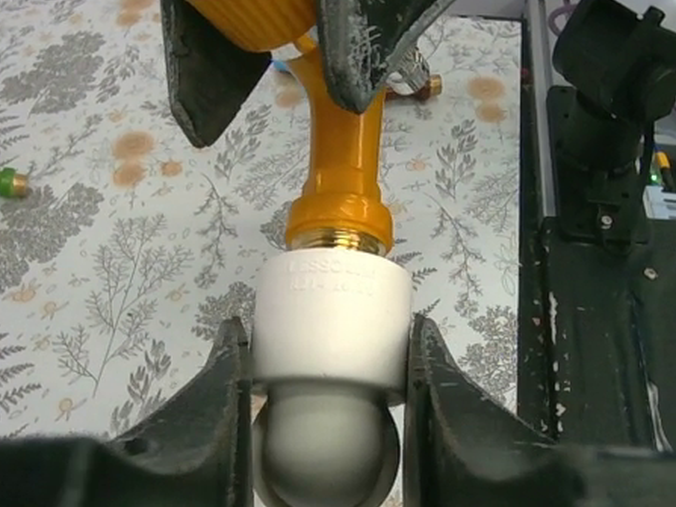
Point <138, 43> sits 685mm from the camera.
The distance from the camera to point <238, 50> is 157mm.
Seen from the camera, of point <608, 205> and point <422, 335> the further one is point <608, 205>.
